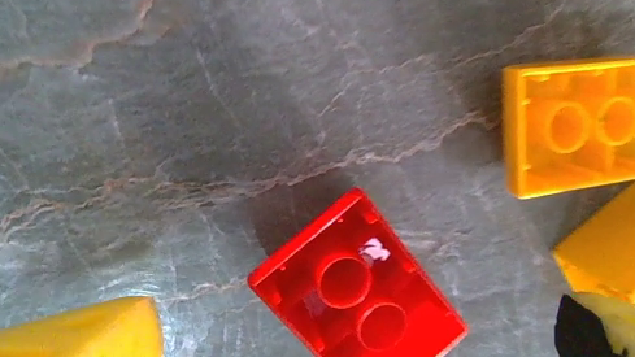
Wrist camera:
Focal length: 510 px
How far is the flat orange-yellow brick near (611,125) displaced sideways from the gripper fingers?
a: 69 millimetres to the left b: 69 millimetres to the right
b
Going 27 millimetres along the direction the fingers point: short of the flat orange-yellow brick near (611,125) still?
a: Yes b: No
a
